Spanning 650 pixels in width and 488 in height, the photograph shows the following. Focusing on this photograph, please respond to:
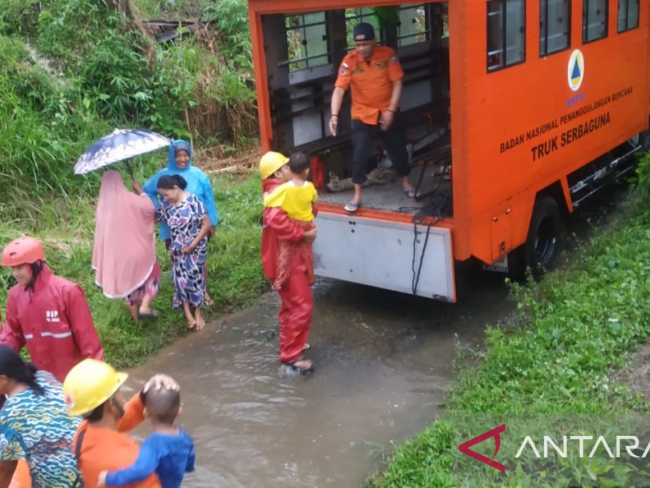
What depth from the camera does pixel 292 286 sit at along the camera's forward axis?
207 inches

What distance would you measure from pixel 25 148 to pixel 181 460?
624cm

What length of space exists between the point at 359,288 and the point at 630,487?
3813mm

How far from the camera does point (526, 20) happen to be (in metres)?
5.65

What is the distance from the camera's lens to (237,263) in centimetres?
721

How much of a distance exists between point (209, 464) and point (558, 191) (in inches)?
156

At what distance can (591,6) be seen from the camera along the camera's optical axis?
6616mm

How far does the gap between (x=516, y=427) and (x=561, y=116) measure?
3.15 metres

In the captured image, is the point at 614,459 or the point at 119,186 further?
the point at 119,186

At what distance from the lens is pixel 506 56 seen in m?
5.50

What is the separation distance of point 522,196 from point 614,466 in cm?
290

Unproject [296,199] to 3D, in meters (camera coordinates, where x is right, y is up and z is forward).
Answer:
(-0.19, 0.29, 5.05)

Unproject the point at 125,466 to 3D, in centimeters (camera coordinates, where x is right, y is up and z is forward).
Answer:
(-73, -81, 276)

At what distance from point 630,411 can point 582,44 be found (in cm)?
356

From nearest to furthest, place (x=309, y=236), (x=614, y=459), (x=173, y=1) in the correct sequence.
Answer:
(x=614, y=459)
(x=309, y=236)
(x=173, y=1)

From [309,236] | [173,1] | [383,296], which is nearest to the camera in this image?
[309,236]

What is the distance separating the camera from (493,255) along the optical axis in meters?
5.70

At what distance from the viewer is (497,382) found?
474cm

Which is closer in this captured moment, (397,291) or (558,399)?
(558,399)

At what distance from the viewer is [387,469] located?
420cm

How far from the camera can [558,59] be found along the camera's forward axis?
6169 mm

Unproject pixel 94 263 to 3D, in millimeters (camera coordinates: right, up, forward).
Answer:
(-1718, -143, 5659)

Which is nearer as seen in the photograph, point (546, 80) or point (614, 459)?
point (614, 459)
